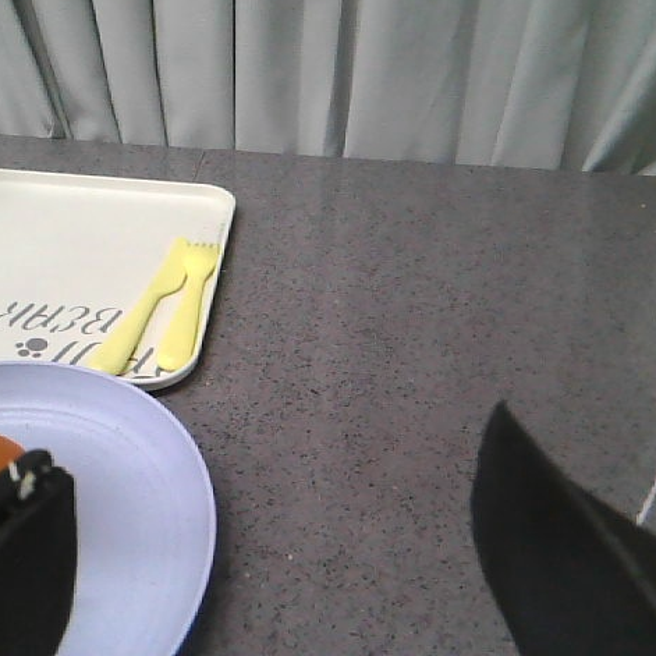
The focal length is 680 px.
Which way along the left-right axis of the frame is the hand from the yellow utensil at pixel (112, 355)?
right
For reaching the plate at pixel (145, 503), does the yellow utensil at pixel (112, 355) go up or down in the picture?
down
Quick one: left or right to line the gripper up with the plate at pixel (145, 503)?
left
